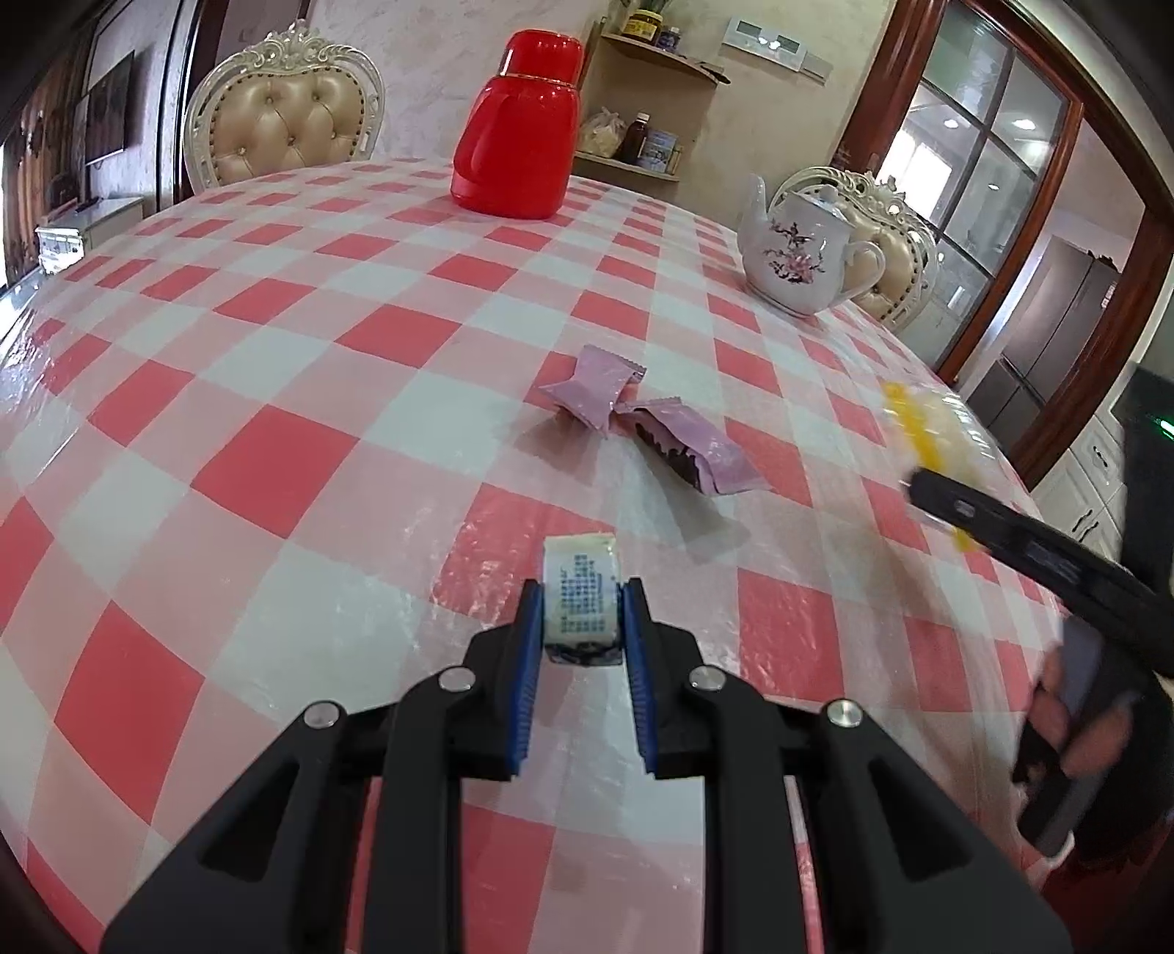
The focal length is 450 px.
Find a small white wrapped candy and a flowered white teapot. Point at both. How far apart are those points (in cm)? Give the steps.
Small white wrapped candy: at (579, 561), depth ≈ 12.4 cm
Flowered white teapot: at (795, 249), depth ≈ 41.2 cm
Difference in the image plane ≈ 36.4 cm
Depth difference = 41.2 - 12.4 = 28.8 cm
Straight-line distance = √(difference in the image plane² + depth difference²) = √(36.4² + 28.8²) = 46.4 cm
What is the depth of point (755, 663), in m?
0.15
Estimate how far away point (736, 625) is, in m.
0.16
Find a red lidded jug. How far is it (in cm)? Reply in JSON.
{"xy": [517, 124], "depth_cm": 35.6}
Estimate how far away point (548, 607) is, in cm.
11.6
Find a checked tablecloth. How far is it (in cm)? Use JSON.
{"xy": [293, 456], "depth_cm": 15.4}
